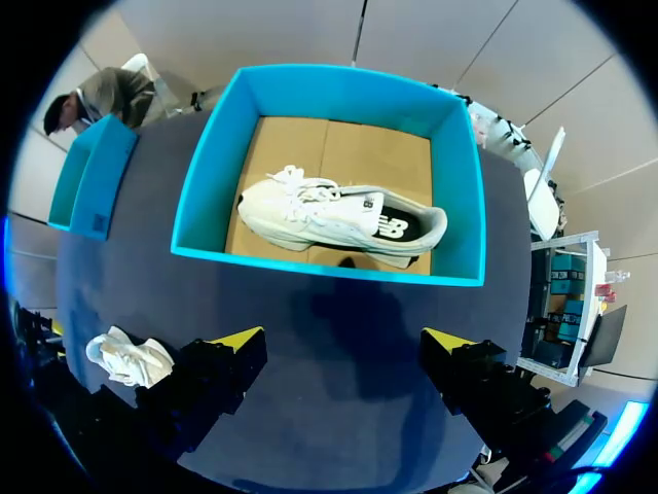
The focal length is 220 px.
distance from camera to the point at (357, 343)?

337 millimetres.

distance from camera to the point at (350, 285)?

346 millimetres.

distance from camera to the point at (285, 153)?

352 millimetres.

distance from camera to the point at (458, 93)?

1252 millimetres.

